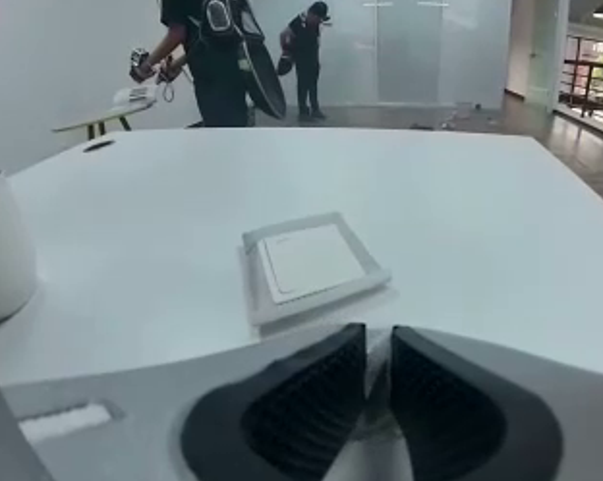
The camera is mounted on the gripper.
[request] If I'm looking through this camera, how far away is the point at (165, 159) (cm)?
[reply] Depth: 40.4 centimetres.
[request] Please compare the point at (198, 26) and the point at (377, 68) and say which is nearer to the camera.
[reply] Pretty sure it's the point at (198, 26).
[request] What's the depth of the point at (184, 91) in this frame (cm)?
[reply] Maybe 341.5 centimetres.
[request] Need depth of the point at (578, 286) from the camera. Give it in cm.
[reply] 12.6 centimetres.
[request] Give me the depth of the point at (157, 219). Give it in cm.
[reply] I'd estimate 26.6 centimetres.
